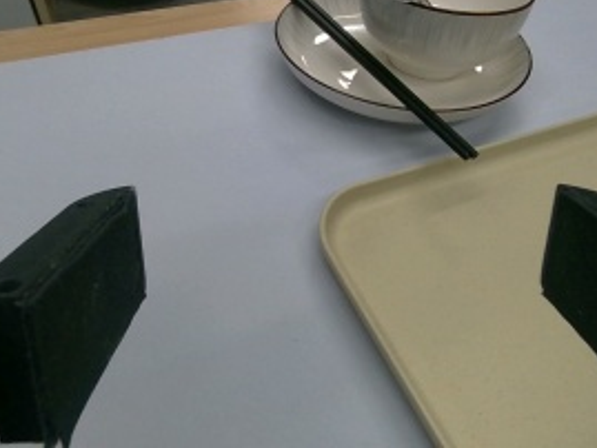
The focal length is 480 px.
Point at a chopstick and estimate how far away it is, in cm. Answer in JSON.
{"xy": [440, 131], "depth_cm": 26.0}
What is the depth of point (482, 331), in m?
0.213
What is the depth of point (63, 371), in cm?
6.7
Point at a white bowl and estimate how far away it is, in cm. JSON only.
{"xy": [444, 32], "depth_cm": 29.0}
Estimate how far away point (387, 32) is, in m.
0.310
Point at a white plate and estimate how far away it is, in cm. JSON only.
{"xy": [473, 83], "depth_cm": 34.0}
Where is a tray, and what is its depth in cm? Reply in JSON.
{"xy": [436, 231], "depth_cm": 25.2}
